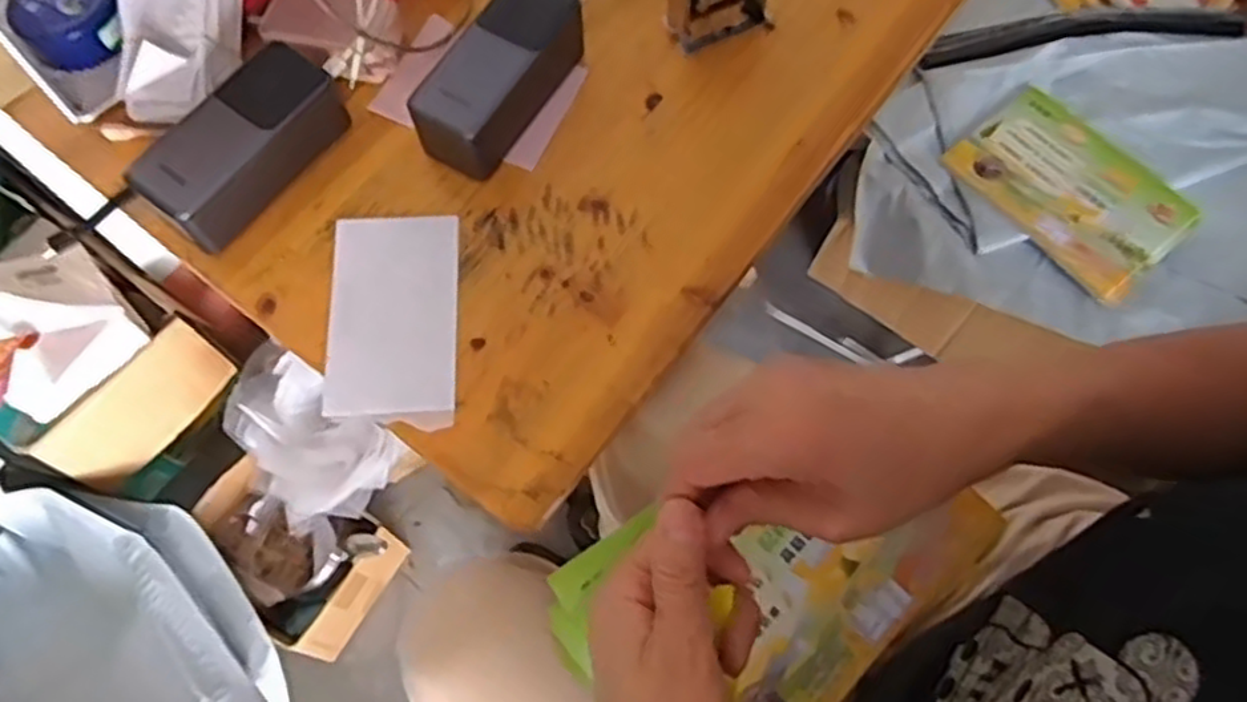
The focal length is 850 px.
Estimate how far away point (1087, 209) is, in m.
0.863
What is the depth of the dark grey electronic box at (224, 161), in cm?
54.0
